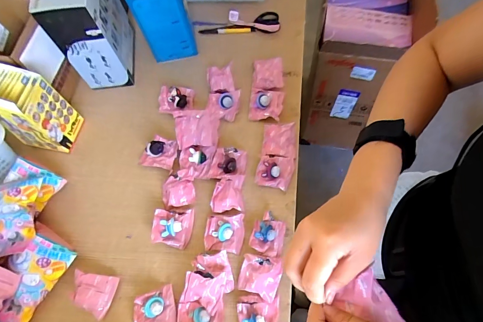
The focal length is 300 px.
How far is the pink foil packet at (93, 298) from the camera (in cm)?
53.0
